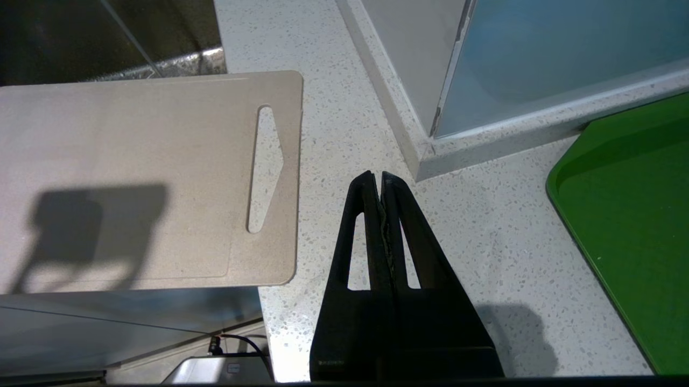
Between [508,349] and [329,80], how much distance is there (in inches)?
13.54

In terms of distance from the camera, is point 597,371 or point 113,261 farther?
point 113,261

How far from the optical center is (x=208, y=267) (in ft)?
1.08

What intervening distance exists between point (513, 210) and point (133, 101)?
45.7 centimetres

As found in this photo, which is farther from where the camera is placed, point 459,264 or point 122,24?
point 122,24

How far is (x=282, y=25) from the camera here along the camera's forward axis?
1.595ft

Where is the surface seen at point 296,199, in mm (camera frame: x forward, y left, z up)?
(353, 49, -6)

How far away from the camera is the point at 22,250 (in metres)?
0.35

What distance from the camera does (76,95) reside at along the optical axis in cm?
43.8

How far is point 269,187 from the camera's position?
1.189 feet

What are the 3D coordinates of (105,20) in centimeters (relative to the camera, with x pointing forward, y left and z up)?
(65.7, 45.8, 33.1)

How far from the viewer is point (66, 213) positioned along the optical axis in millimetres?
365

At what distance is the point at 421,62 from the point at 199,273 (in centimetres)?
27.6

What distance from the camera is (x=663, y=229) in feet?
1.03

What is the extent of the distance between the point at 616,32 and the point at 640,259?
19.7 centimetres

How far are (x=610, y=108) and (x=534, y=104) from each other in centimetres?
8.6

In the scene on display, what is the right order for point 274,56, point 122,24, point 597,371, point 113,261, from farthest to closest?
point 122,24 > point 274,56 > point 113,261 > point 597,371

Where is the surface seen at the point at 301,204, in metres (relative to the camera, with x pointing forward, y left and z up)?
(0.351, 0.045, -0.011)

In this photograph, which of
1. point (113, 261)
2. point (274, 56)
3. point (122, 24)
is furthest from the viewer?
point (122, 24)

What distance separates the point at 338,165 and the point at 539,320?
0.23 meters

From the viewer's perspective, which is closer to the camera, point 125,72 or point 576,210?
point 576,210

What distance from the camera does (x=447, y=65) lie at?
23.9cm

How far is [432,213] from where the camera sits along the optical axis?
34.2 centimetres
